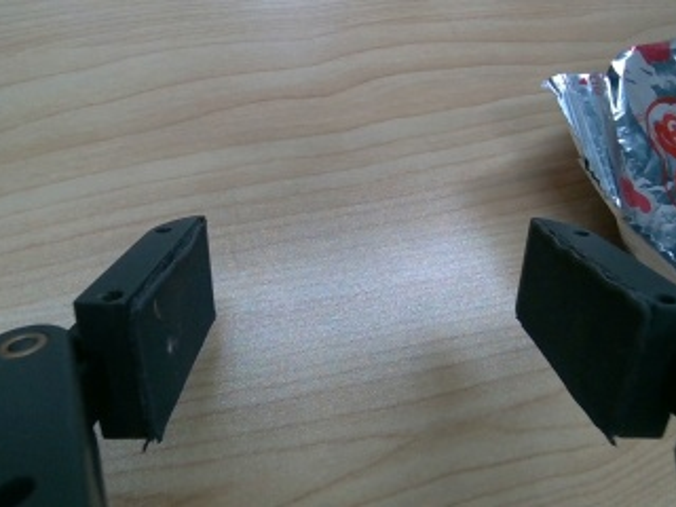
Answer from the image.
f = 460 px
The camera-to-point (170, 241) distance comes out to 87mm.
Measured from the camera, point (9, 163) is 129mm away.
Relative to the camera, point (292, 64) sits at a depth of 159mm.
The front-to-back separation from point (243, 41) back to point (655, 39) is 32mm.
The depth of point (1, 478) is 47mm.
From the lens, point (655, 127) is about 155mm away.
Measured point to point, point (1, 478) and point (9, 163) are 112mm apart.
